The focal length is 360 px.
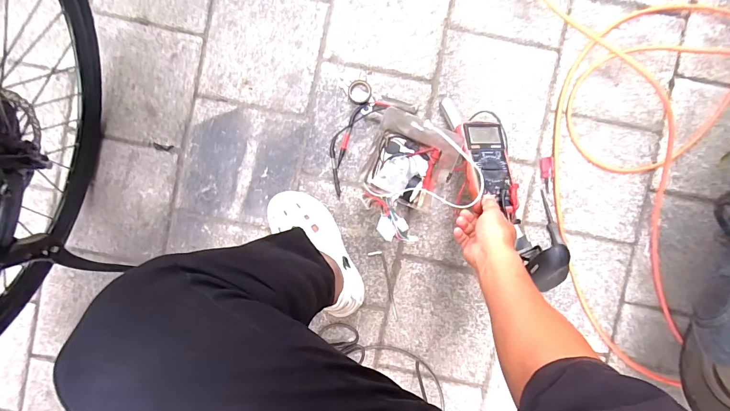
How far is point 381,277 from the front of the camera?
30.93 inches

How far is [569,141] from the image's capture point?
30.27 inches

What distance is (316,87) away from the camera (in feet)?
2.521

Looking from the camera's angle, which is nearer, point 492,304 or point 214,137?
point 492,304

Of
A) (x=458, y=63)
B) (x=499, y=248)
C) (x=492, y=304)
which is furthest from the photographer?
(x=458, y=63)

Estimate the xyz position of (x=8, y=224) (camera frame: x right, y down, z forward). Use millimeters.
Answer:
(-467, 25, 466)

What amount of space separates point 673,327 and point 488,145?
58.8cm

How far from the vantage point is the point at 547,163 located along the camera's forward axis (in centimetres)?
76.2

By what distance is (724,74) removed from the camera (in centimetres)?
73.7

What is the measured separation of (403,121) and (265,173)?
318 millimetres

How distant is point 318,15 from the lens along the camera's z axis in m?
0.762

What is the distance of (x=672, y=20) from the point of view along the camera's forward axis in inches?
29.70

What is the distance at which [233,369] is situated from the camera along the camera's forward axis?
26.8cm

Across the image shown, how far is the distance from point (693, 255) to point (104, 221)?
1.279 metres

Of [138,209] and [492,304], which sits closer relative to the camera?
[492,304]

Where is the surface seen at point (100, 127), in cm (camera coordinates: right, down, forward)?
(-56.5, -16.6, 75.9)

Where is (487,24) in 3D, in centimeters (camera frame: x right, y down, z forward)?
(26.4, -38.8, 76.4)

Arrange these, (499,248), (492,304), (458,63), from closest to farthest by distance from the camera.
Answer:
(492,304)
(499,248)
(458,63)

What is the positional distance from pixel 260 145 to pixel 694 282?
3.237 ft

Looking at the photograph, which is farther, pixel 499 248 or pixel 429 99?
pixel 429 99

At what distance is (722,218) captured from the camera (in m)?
0.637

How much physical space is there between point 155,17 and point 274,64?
10.73 inches

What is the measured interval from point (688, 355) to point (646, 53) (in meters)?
0.640
